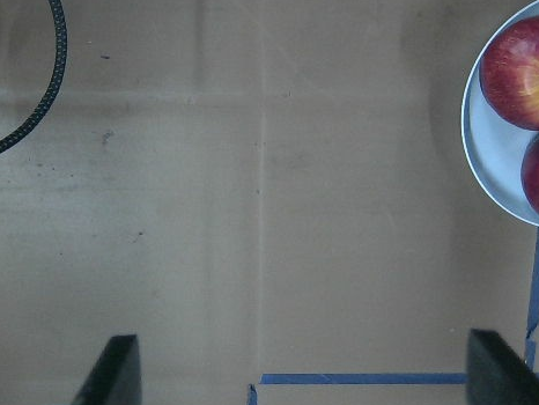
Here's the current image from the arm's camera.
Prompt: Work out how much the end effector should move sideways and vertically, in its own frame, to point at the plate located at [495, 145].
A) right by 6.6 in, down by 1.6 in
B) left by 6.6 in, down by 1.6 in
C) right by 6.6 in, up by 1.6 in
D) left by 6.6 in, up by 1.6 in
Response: C

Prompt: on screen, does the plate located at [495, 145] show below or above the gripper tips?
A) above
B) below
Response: A

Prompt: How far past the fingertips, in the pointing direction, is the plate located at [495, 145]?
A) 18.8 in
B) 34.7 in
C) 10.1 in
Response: C

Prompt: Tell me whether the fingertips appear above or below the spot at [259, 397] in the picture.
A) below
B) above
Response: B

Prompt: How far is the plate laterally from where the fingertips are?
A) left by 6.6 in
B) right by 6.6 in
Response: B

